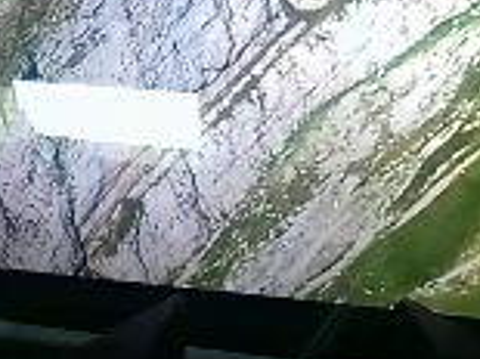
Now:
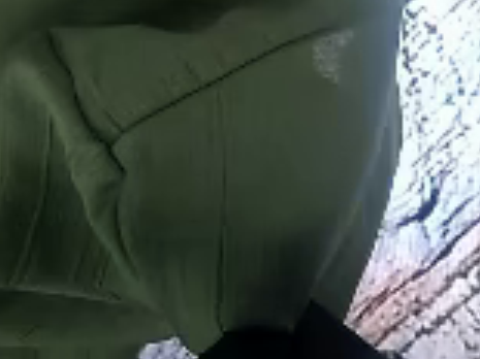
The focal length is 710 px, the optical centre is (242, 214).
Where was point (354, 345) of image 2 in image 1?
on the gripper
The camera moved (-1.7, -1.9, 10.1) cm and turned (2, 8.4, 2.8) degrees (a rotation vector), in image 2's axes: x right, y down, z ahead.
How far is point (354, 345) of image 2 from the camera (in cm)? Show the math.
In image 1: it moves with the camera, so can't triangulate
Depth ≈ 13.4 cm
